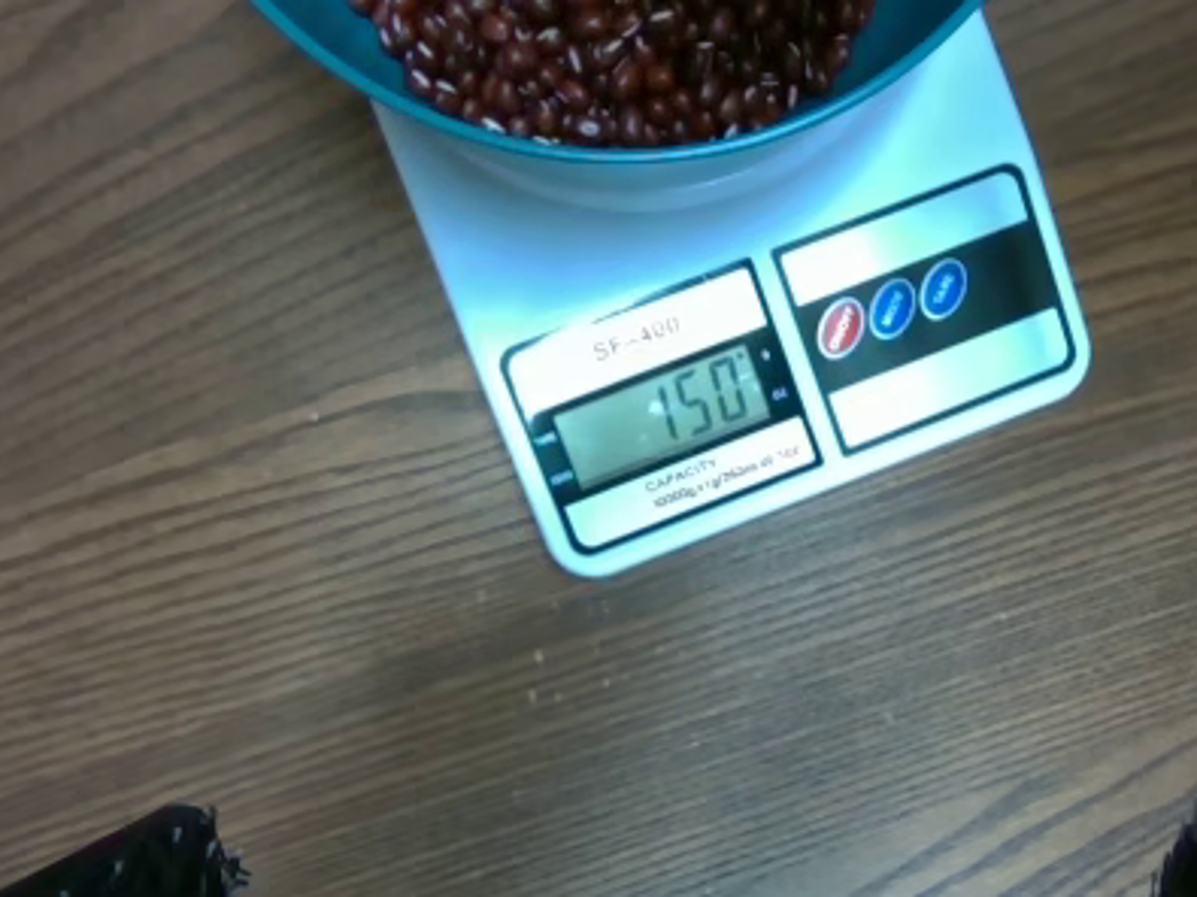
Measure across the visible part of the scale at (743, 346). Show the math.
Actual size ≈ 15.1 cm
Edges: (472, 351), (1026, 137)
Size in pixels = √((1026 - 472)² + (351 - 137)²) = 594 px
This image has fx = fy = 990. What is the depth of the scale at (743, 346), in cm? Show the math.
Distance from the camera = focal length × actual size / size in pixels = 990 × 15.1 / 594 = 25.2 cm
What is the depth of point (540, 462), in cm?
24.9
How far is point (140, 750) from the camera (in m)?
0.262
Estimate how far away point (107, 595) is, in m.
0.260
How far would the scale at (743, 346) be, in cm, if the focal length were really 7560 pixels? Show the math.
Distance from the camera = focal length × actual size / size in pixels = 7560 × 15.1 / 594 = 192.2 cm
